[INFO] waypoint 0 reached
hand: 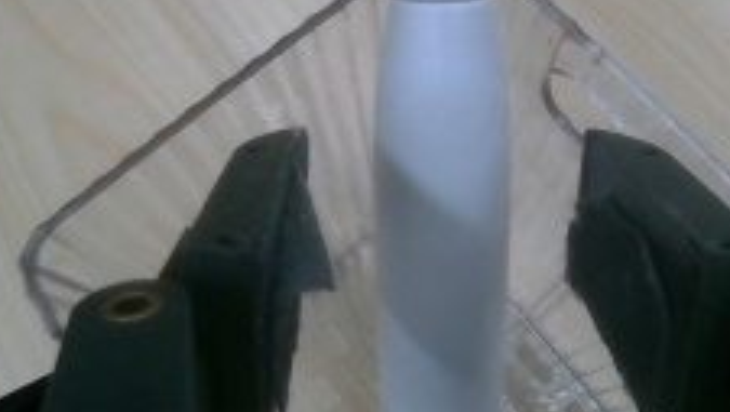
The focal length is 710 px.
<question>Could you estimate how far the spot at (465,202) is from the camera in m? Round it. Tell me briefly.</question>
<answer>Roughly 0.11 metres.</answer>
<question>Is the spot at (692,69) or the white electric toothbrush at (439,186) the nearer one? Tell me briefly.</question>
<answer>The white electric toothbrush at (439,186).</answer>
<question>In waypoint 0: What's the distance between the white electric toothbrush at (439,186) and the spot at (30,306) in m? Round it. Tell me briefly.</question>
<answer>roughly 0.16 metres</answer>
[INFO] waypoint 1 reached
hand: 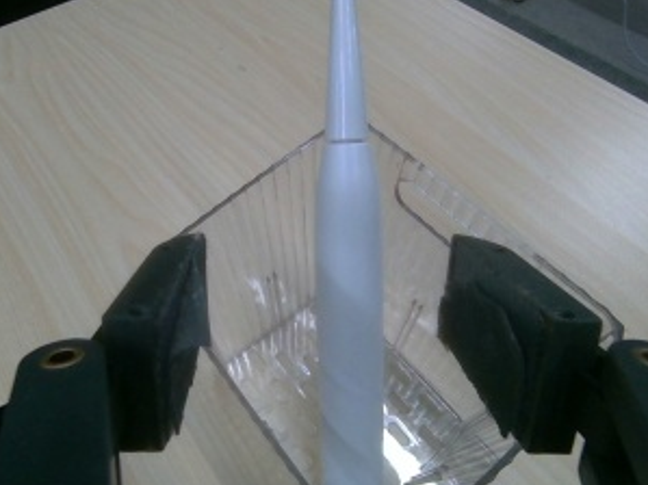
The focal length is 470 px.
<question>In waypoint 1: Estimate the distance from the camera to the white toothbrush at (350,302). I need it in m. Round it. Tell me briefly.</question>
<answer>Its depth is about 0.15 metres.</answer>
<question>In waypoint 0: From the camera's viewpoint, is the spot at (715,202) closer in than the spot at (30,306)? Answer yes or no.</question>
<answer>Yes.</answer>
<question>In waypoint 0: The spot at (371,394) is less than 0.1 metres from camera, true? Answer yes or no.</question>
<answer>No.</answer>
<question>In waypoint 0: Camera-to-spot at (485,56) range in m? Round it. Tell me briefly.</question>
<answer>I'd say 0.11 metres.</answer>
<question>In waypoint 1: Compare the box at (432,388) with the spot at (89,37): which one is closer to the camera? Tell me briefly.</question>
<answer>Going with the box at (432,388).</answer>
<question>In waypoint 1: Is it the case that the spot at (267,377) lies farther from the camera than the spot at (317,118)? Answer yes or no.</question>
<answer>No.</answer>
